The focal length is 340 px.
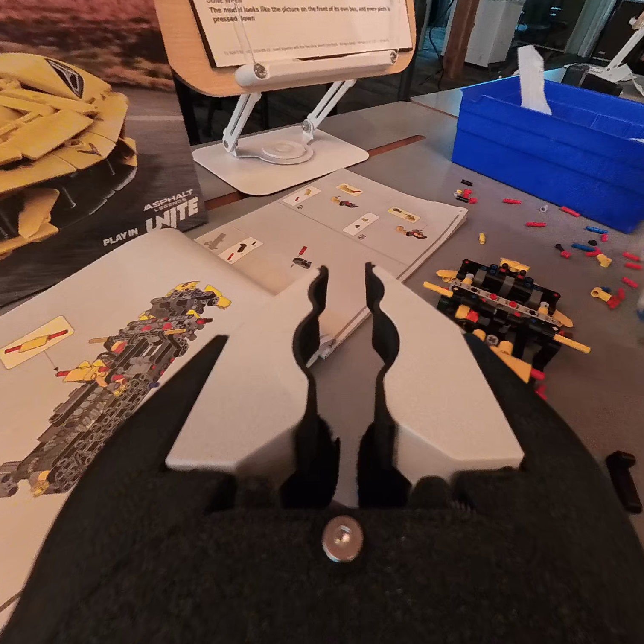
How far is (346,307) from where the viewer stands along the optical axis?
0.29m

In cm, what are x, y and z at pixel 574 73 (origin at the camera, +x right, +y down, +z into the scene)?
(73.1, -71.9, 88.1)

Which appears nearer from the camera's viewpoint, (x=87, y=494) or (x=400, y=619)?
(x=400, y=619)

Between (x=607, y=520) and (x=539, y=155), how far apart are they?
1.651 feet

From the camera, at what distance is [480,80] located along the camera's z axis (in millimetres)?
3811

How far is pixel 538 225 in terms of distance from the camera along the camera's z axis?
39.5 centimetres

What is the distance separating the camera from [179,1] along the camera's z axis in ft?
0.91

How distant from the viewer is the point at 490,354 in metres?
0.09

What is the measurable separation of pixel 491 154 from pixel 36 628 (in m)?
0.57

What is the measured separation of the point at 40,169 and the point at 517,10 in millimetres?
6002

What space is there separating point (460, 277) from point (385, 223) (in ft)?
0.39

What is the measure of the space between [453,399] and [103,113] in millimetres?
318

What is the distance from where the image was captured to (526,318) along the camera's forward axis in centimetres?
23.7

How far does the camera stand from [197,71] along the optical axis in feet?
0.99

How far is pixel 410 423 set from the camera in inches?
2.80

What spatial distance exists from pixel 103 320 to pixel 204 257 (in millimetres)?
86

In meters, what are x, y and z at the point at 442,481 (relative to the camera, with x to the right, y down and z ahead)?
(0.021, 0.028, 0.060)

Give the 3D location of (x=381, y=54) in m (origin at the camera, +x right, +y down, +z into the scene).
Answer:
(0.073, -0.319, 0.381)

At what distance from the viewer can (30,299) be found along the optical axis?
0.923ft
